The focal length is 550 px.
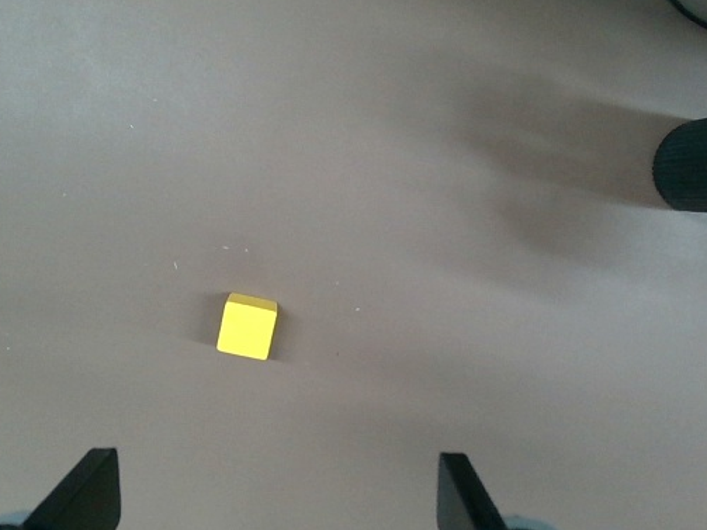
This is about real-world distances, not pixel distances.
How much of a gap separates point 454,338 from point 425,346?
0.033 metres

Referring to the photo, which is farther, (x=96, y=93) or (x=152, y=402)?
(x=152, y=402)

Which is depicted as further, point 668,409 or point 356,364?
point 668,409

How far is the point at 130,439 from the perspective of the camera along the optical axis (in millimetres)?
563

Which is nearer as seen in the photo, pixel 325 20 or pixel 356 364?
pixel 325 20

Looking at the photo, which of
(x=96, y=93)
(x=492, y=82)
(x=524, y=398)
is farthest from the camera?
(x=524, y=398)

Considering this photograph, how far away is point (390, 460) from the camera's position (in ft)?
1.974

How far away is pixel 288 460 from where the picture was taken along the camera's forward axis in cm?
58.8

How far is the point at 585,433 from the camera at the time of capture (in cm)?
62.5

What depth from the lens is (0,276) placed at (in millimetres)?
523

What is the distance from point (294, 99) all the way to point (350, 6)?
104mm

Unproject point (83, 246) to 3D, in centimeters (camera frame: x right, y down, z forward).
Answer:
(-27.1, -1.8, 52.9)

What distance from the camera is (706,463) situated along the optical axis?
2.129 feet

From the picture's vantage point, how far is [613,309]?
608 millimetres

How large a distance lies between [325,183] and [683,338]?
434mm

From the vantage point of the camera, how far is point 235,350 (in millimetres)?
515

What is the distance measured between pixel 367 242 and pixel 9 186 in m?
0.361

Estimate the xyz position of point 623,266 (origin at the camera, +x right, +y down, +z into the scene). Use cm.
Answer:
(29.0, 0.2, 60.2)

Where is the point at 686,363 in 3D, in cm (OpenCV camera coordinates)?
(37.2, 11.1, 62.8)

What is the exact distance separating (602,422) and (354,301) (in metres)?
0.316

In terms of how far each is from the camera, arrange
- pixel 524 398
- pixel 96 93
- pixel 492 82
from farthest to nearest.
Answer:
pixel 524 398, pixel 492 82, pixel 96 93

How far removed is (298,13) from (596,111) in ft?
1.047

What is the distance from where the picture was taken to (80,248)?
1.736ft
